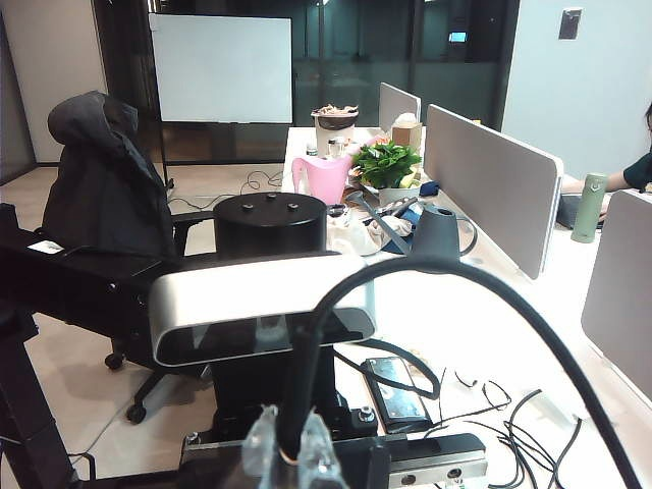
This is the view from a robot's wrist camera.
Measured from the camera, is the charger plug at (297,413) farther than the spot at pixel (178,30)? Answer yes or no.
No

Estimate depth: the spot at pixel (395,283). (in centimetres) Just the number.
124.7

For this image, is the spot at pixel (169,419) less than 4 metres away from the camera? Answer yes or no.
Yes

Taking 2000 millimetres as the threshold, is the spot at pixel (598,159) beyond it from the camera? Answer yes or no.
Yes

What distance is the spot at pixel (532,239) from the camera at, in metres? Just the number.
1.223

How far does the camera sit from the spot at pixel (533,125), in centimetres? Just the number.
380.6

